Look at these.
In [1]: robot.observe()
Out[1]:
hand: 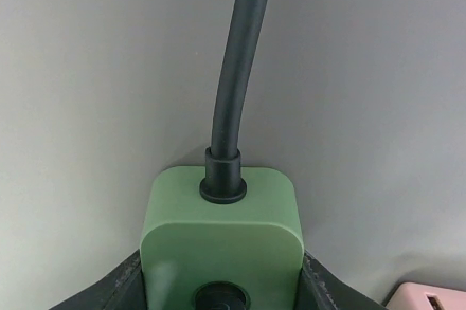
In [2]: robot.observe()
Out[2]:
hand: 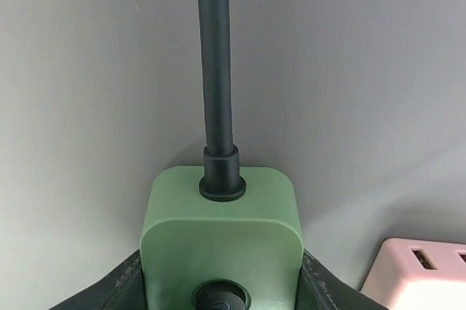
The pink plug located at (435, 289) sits 0.072 metres from the gripper's fingertips.
